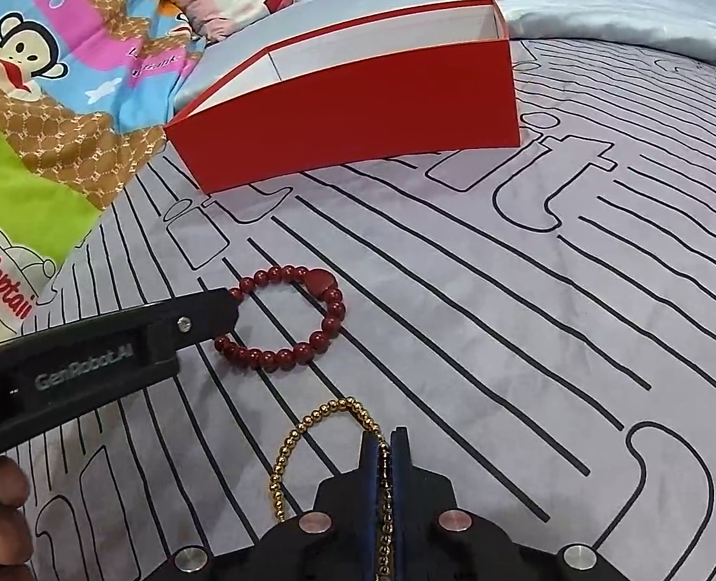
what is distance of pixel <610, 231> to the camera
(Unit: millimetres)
148 millimetres

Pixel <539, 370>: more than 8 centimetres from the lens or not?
yes

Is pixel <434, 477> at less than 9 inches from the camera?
yes

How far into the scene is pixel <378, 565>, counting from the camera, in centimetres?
6.5 centimetres

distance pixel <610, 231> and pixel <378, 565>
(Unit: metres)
0.157 metres

